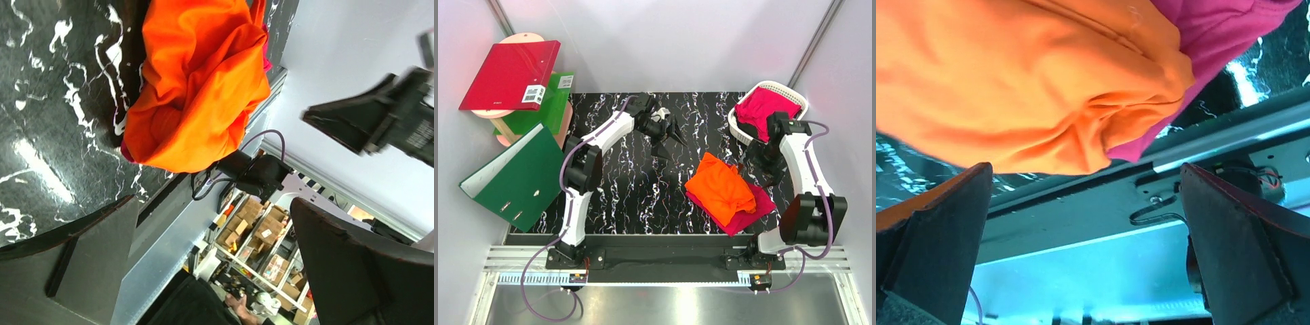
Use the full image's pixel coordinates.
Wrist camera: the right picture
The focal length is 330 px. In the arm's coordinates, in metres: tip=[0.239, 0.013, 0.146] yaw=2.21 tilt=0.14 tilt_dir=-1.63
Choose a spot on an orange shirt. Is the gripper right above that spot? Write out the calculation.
Orange shirt: pixel (1011, 50)
Where the gripper would land: (1098, 75)
Error right in the image ≈ -0.052 m
Error up in the image ≈ 0.015 m
Image right, in the arm's axes = (cos(yaw), sin(yaw)) = (cos(2.21), sin(2.21)) = (-0.597, 0.803)
Image up, in the arm's axes = (-sin(yaw), cos(yaw)) = (-0.803, -0.597)
Move = error right × image right + error up × image up = -0.052 × (-0.597, 0.803) + 0.015 × (-0.803, -0.597) = (0.019, -0.051) m
Goal = tip + move = (0.239, 0.013) + (0.019, -0.051) = (0.258, -0.038) m
Length of the move = √(0.019² + (-0.051)²) = 0.054 m
Lined up (within 0.02 m)? 0.054 ≥ 0.02, so no
